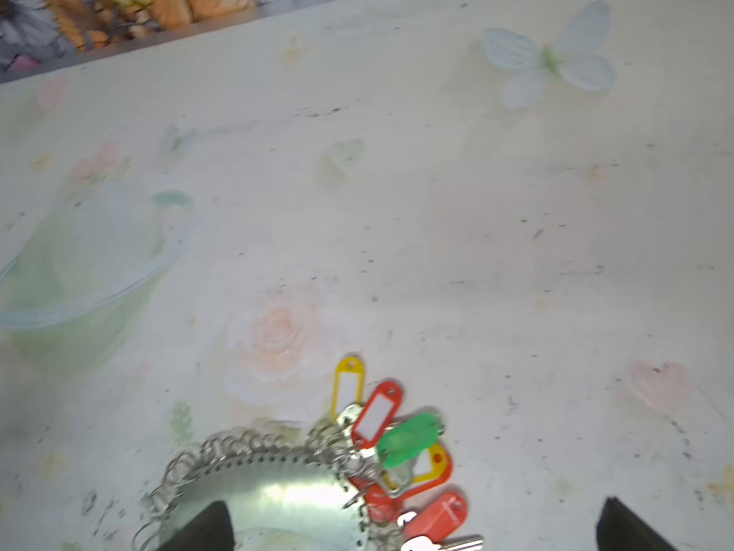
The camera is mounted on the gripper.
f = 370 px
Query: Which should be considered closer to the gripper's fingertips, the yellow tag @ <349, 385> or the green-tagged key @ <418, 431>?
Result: green-tagged key
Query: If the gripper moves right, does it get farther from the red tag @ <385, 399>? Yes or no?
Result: Yes
